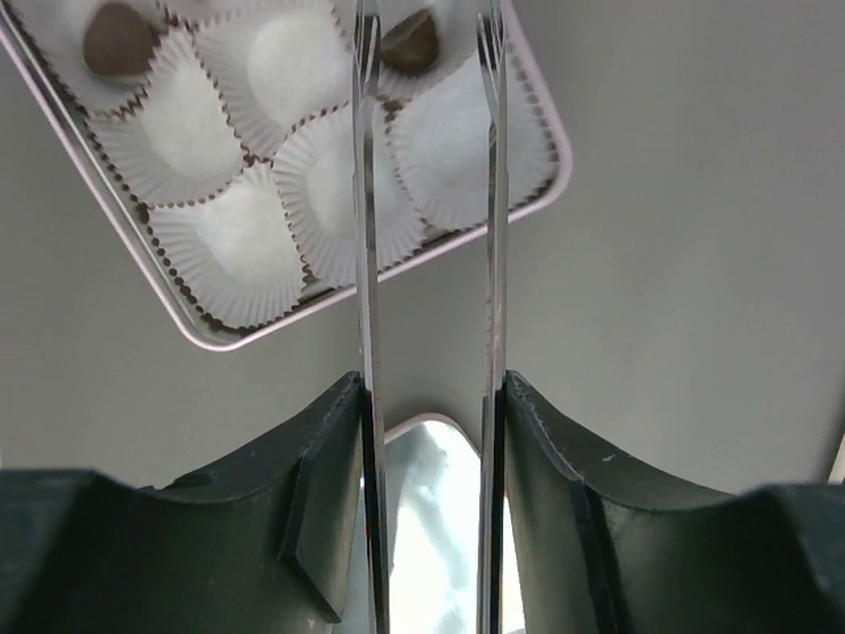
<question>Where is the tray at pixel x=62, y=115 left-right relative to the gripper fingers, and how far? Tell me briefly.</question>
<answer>15.6 cm to the left, approximately.</answer>
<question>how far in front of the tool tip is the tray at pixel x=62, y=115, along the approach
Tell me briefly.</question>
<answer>Around 12.0 cm forward.</answer>
